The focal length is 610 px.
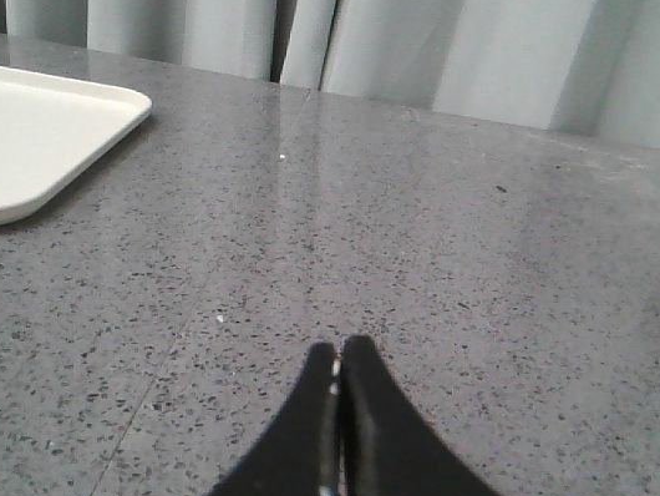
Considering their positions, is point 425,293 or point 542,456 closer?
point 542,456

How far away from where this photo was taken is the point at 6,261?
0.276 metres

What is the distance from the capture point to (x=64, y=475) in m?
0.186

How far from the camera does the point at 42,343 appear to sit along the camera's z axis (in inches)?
9.19

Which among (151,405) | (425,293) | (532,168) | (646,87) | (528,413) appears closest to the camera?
(151,405)

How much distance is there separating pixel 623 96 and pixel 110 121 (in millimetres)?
484

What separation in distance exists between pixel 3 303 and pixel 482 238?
25.1 cm

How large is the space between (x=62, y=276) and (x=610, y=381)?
240 millimetres

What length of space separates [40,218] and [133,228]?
4.5 centimetres

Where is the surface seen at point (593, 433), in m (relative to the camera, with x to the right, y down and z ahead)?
(0.099, 0.069, 0.231)

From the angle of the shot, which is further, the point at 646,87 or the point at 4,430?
the point at 646,87

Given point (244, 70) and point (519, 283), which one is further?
point (244, 70)

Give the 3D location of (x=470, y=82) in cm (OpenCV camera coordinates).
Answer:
(14.2, -16.7, 60.7)

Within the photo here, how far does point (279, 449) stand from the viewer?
79mm

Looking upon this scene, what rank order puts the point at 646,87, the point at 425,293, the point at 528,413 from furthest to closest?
the point at 646,87 → the point at 425,293 → the point at 528,413

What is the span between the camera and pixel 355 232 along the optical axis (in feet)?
1.144

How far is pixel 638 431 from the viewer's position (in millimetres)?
235

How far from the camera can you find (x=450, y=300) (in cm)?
29.8

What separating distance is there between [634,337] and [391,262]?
122mm

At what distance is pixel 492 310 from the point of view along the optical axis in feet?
0.970

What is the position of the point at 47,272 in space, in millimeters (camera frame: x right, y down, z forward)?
(-123, 10, 273)

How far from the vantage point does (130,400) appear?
21.4 cm

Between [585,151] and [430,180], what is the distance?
0.207 meters
